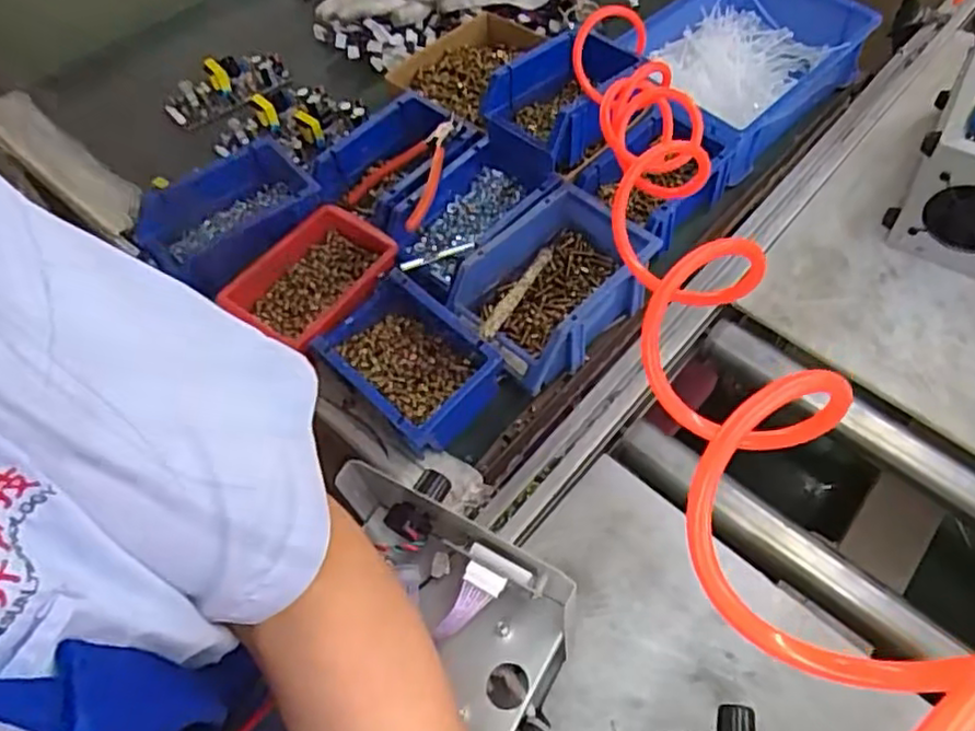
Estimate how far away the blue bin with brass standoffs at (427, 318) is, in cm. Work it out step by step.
Endpoints: (359, 306), (474, 420)
Real size ≈ 14.2 cm
Size in pixels = √((474 − 359)² + (420 − 306)²) = 162 px
Focal length ≈ 710 px
Distance from the camera = focal length × real size / size in pixels = 710 × 14.2 / 162 = 62.2 cm
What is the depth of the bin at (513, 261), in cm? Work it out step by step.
Endpoints: (510, 371), (655, 237)
Real size ≈ 18.8 cm
Size in pixels = √((655 − 510)² + (371 − 237)²) = 197 px
Distance from the camera = focal length × real size / size in pixels = 710 × 18.8 / 197 = 67.8 cm
